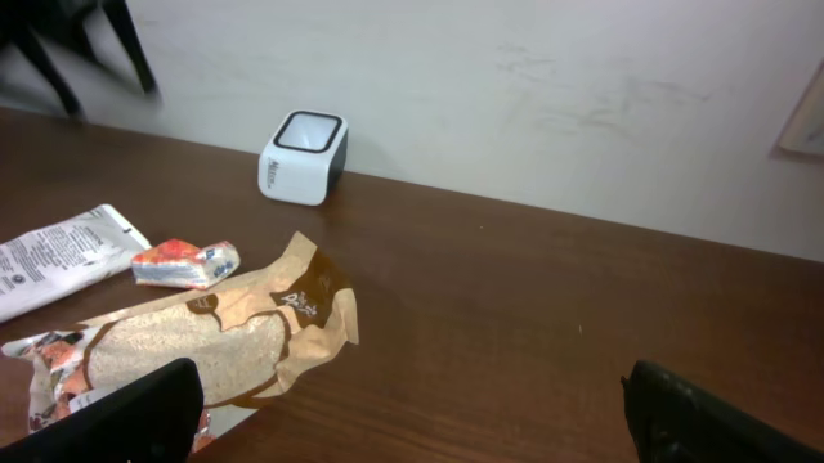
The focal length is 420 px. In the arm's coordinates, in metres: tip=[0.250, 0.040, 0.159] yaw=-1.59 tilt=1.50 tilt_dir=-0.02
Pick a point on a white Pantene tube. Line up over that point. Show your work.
White Pantene tube: pixel (72, 252)
Spot straight below the gripper: below the picture
Offset right in the picture ≈ -0.271 m
Offset up in the picture ≈ 0.226 m
Picture right, in the arm's axes = (cos(yaw), sin(yaw)) = (cos(-1.59), sin(-1.59)) = (-0.019, -1.000)
Picture up, in the arm's axes = (-sin(yaw), cos(yaw)) = (1.000, -0.019)
Move = offset right × picture right + offset up × picture up = -0.271 × (-0.019, -1.000) + 0.226 × (1.000, -0.019) = (0.231, 0.267) m
New position = tip + move = (0.250, 0.040) + (0.231, 0.267) = (0.481, 0.307) m
Distance to move = √(0.231² + 0.267²) = 0.353 m
Lined up before the move (within 0.02 m)? 0.353 ≥ 0.02, so no
